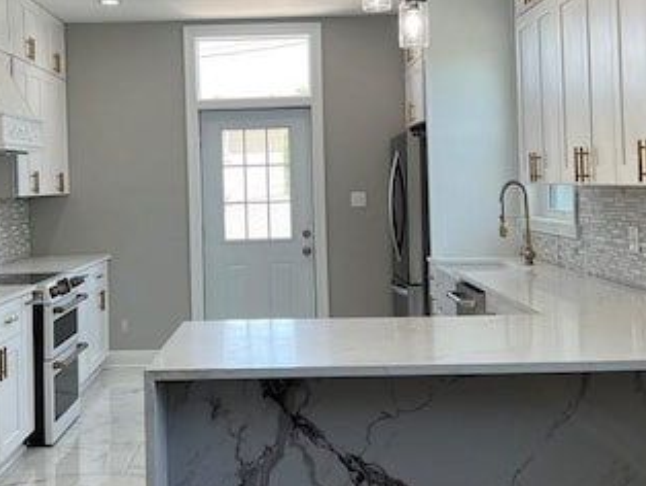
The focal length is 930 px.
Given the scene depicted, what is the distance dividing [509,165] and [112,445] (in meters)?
2.89

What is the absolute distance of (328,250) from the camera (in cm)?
703

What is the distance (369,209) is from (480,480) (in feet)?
13.9

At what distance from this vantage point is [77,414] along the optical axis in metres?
5.60

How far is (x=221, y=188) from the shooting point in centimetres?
709

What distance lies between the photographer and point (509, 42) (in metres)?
5.86

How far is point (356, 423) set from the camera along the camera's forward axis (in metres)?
2.87

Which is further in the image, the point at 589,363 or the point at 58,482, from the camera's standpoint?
the point at 58,482

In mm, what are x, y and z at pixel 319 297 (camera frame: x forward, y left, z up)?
(7053, 27, -404)

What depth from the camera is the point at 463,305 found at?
4614 mm

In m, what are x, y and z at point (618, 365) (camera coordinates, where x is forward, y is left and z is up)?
(2.52, -0.77, -0.32)

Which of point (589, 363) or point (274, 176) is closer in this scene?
point (589, 363)

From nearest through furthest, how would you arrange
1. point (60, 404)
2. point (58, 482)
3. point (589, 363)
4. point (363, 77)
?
1. point (589, 363)
2. point (58, 482)
3. point (60, 404)
4. point (363, 77)

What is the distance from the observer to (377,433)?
2.88 meters

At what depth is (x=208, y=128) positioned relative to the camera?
7.05 metres

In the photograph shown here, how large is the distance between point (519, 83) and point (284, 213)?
2.69 m

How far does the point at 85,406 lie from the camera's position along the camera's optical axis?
5.88 m

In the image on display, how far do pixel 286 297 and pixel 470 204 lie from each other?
1838 mm

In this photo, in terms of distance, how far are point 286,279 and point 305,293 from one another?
0.58 feet

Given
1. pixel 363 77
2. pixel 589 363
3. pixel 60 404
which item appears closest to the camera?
pixel 589 363

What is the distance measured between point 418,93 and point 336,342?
3.68 meters

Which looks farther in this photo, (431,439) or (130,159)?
(130,159)

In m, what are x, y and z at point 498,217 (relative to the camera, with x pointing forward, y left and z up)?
(5.83, -1.08, 0.16)
